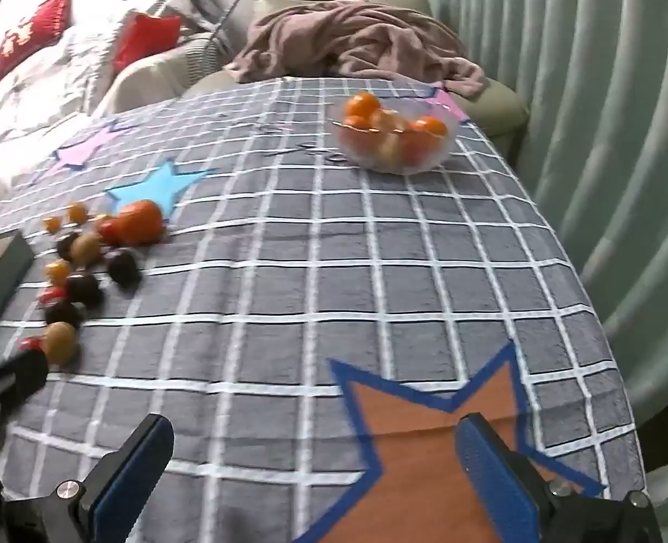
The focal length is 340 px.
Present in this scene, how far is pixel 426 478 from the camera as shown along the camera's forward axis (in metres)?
0.125

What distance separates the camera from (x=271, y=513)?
4.60 inches

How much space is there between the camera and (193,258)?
0.228 meters

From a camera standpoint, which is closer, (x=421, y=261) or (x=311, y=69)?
(x=421, y=261)

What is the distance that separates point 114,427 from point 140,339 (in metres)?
0.059

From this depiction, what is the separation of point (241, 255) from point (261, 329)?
6.4 centimetres

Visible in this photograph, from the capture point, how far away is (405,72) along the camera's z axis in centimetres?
76.6

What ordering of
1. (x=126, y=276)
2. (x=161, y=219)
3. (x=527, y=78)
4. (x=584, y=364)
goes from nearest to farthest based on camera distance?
(x=584, y=364)
(x=126, y=276)
(x=161, y=219)
(x=527, y=78)

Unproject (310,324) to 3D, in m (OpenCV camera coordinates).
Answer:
(-0.013, 0.030, 0.185)

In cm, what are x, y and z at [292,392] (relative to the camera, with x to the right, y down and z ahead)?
(-2.0, 6.0, 15.8)

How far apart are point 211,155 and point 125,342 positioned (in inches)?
9.37

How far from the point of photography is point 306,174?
29.1 centimetres

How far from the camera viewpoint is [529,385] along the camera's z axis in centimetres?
15.3

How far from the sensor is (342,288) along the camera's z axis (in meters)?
0.201

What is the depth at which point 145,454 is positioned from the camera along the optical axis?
0.076 metres

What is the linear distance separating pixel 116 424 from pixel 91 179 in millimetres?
376

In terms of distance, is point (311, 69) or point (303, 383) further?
point (311, 69)

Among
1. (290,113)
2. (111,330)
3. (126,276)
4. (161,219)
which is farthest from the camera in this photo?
(290,113)

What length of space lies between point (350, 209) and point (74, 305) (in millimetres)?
228

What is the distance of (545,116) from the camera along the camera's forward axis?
70.1 cm

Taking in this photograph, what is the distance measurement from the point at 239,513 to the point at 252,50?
99.6cm

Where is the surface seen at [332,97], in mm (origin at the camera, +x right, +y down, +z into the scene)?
(2, -253, 441)

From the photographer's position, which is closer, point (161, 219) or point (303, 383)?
point (303, 383)
